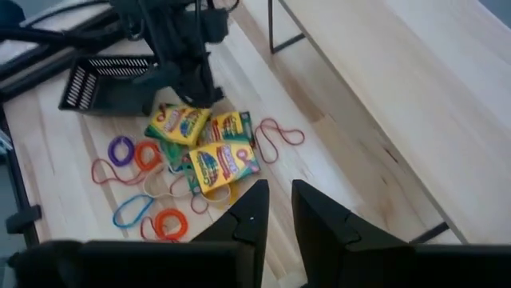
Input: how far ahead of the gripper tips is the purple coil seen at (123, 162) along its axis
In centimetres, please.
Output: 31.9
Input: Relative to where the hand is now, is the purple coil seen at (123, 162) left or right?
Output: left
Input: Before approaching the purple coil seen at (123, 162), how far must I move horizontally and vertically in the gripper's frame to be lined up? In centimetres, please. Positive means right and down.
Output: (-24.5, 13.4)
